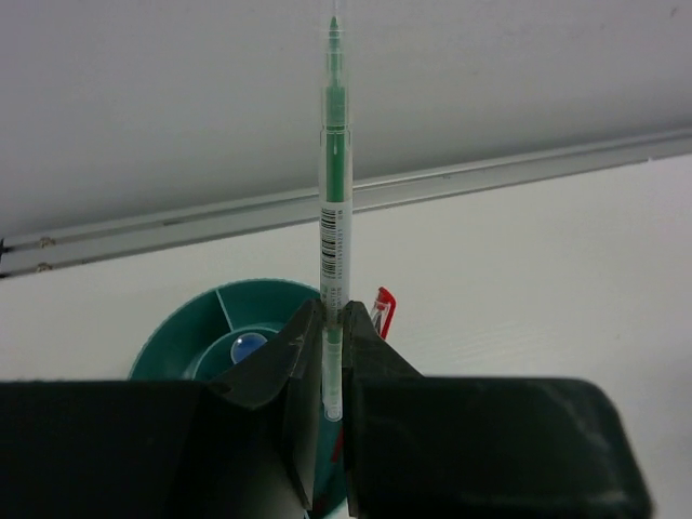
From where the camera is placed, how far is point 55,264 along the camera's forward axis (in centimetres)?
39.1

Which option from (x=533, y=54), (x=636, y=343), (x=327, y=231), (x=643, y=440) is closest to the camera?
(x=327, y=231)

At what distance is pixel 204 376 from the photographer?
21.7 cm

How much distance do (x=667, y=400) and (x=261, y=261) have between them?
1.216 ft

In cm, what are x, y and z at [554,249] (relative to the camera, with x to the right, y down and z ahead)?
(20.6, -1.6, 42.2)

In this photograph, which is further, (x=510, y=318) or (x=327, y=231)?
(x=510, y=318)

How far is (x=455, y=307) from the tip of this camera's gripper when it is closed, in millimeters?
254

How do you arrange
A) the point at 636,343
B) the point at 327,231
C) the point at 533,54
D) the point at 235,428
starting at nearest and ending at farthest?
the point at 235,428
the point at 327,231
the point at 636,343
the point at 533,54

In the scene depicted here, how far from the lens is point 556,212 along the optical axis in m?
0.448

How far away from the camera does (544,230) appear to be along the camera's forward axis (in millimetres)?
433

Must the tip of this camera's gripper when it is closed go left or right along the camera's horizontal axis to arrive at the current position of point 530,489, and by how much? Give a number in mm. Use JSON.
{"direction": "right", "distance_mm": 19}

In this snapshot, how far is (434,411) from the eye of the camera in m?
0.033

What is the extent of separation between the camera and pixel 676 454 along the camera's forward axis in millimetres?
329

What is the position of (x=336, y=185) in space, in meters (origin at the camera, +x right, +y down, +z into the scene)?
(-0.003, -0.022, 0.118)

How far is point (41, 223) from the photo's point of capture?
41.4 cm

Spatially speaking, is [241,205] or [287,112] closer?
[287,112]

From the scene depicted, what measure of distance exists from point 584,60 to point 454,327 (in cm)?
31.3

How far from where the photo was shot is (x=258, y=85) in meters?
0.358

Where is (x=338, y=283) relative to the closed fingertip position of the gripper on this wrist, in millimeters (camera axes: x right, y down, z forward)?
(3, -10, -14)

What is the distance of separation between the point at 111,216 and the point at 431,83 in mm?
348

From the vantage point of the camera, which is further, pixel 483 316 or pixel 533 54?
pixel 533 54

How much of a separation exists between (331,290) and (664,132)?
62.2cm

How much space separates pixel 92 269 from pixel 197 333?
183mm

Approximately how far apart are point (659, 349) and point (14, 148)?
58.0 cm

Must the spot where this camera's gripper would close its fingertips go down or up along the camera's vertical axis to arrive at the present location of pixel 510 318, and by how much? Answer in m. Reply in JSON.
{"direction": "down", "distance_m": 0.032}

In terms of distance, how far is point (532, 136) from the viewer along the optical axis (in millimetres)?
510

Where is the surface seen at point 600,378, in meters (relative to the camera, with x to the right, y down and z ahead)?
(0.214, 0.097, 0.356)
